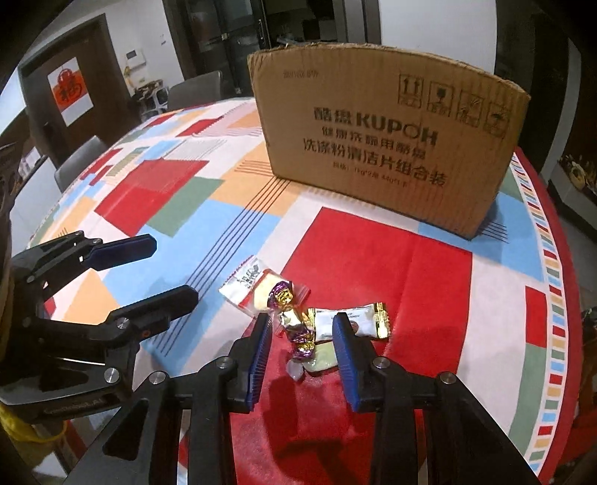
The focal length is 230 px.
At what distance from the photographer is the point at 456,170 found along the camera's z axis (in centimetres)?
13.9

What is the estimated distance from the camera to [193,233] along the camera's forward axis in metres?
0.23

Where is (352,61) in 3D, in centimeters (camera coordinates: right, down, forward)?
(3.5, -13.8, 11.6)

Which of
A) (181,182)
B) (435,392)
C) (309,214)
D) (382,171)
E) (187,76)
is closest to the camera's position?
(435,392)

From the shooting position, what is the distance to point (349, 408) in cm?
12.3

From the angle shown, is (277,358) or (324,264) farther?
(324,264)

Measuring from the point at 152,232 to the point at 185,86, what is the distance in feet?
2.77

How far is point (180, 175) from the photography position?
1.049ft

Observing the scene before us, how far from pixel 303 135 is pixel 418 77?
12.0cm

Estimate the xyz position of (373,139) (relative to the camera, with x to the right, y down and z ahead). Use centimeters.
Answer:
(5.8, -9.5, 16.2)

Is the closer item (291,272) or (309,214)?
(291,272)

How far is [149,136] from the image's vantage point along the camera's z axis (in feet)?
1.82

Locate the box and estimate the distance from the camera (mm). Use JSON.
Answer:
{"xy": [388, 138], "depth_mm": 154}

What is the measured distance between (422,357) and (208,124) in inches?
23.73

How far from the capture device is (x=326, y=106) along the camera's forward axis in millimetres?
159

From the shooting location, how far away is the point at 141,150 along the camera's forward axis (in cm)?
47.3

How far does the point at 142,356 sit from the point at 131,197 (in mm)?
298

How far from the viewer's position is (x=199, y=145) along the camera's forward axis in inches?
15.11
